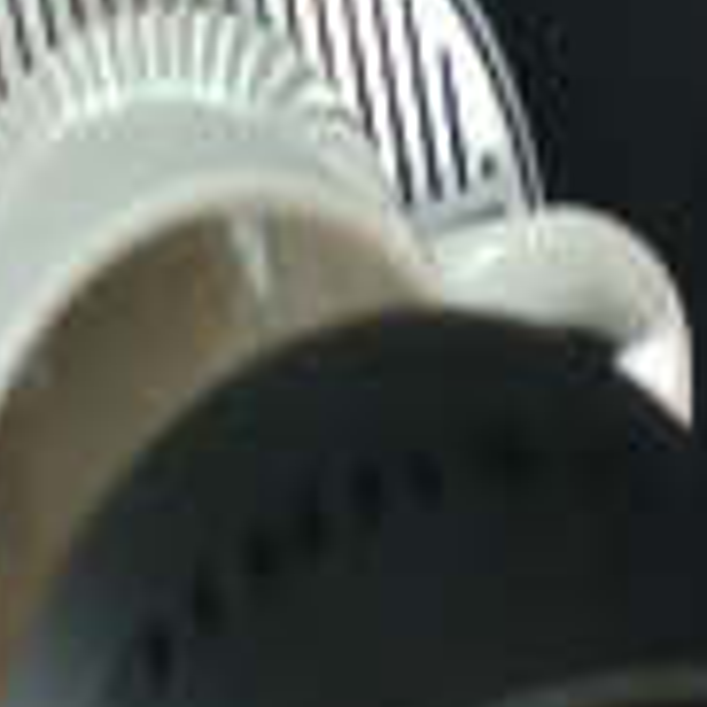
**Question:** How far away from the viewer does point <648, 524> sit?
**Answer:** 6.7in.

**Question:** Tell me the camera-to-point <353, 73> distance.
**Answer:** 14.9in.

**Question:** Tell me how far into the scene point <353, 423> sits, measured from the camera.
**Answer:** 7.2in.

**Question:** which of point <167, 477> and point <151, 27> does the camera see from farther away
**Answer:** Point <151, 27>.

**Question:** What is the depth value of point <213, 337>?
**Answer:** 13.9in.

